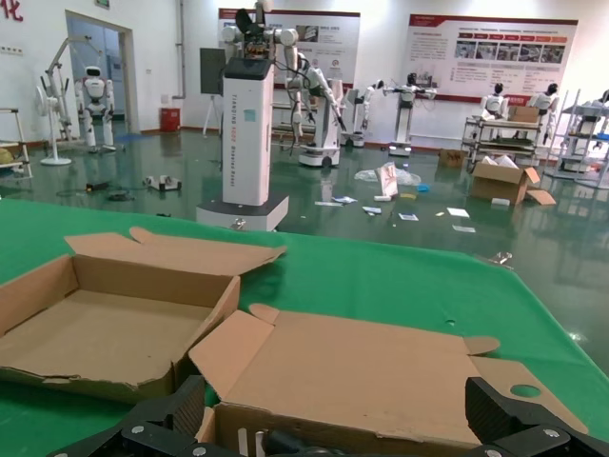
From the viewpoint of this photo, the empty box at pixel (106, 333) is 1.4 ft away.
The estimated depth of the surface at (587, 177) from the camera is 18.8 ft.
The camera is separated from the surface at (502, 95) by 21.1 ft.
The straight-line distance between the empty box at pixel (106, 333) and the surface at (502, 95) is 24.4 ft.
